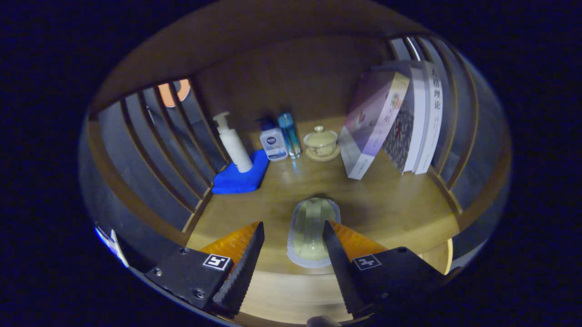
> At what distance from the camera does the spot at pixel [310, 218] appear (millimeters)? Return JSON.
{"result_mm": 171}
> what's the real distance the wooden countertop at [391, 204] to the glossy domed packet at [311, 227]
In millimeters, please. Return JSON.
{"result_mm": 150}
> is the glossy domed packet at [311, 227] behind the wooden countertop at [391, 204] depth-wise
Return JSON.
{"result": false}
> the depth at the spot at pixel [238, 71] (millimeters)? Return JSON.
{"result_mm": 264}
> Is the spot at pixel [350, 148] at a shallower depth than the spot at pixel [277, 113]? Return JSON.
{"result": true}
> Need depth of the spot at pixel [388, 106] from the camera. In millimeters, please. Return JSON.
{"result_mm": 169}
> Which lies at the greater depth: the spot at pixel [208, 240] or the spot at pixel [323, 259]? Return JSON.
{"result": "spot at pixel [208, 240]"}
